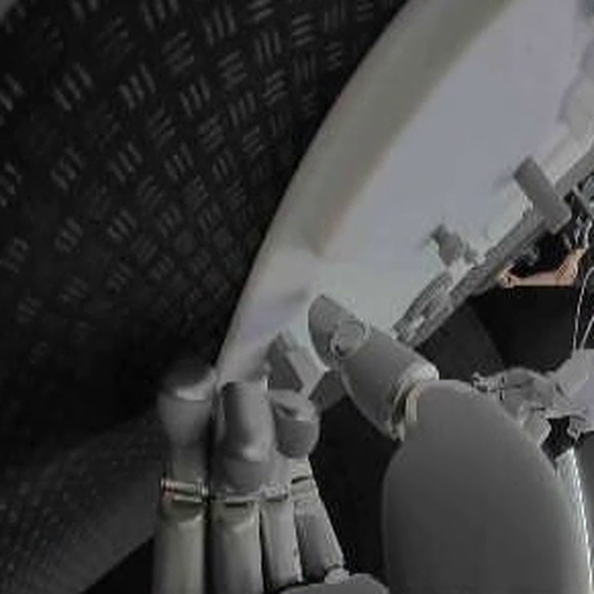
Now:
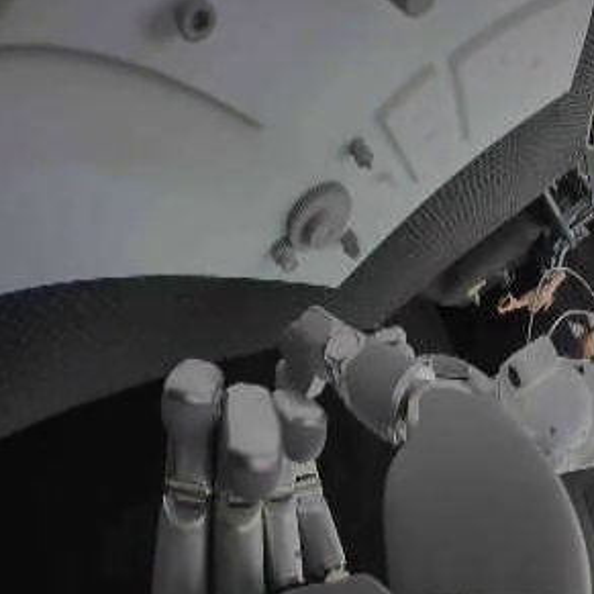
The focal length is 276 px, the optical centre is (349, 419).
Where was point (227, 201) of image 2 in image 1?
[382, 316]
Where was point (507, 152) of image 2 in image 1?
hidden
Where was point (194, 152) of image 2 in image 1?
[381, 298]
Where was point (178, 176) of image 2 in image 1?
[365, 316]
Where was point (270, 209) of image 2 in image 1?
[402, 308]
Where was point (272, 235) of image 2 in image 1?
[396, 322]
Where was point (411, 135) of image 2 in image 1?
[498, 228]
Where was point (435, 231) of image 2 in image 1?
[488, 260]
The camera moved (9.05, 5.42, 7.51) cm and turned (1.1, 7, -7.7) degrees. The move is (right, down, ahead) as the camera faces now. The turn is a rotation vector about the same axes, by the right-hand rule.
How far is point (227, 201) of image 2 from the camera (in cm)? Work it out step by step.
Same point in image 1: (382, 316)
Lens distortion: too large to triangulate
Depth ≈ 15.2 cm
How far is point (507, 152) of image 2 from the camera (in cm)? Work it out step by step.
Same point in image 1: hidden, so can't triangulate
Depth ≈ 26.7 cm
